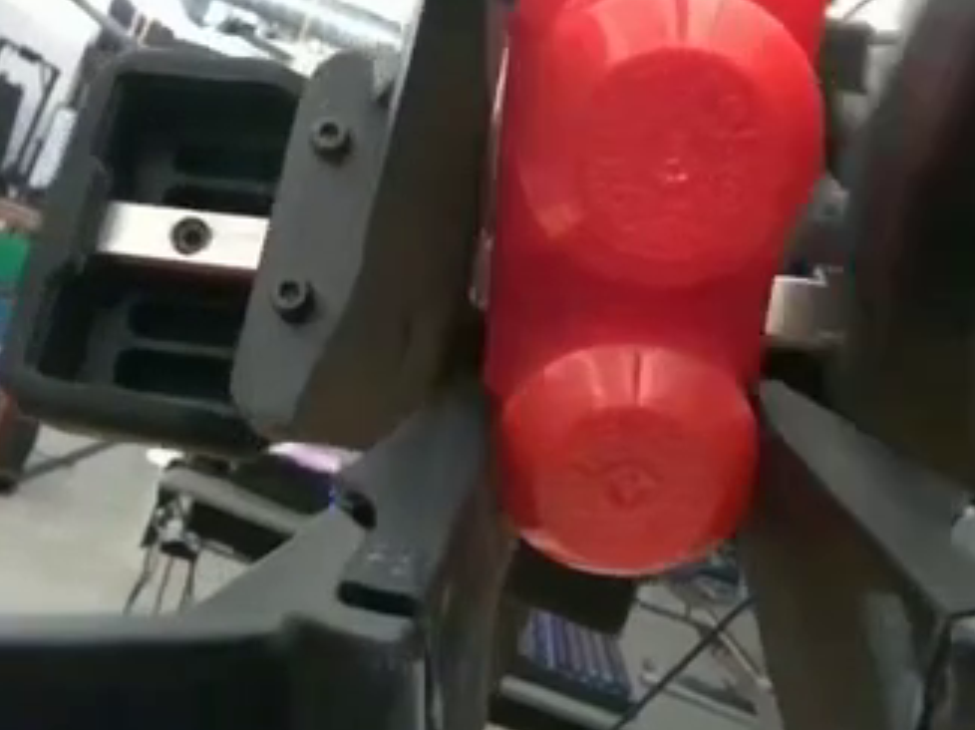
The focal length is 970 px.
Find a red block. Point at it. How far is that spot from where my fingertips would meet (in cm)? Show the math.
Where the fingertips would meet: at (618, 442), depth ~ 11.0 cm
Red block: at (647, 237), depth ~ 9.1 cm
Ahead = object depth - fingertip depth = 9.1 - 11.0 = -1.9 cm
Right of the fingertips ~ 0.1 cm
Down from the fingertips ~ -2.2 cm
Distance = sqrt(ahead**2 + right**2 + down**2) = sqrt((-1.9)**2 + 0.1**2 + (-2.2)**2) = 2.9 cm
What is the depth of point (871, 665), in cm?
7.0
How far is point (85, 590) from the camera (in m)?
3.181
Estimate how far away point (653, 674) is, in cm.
126.1
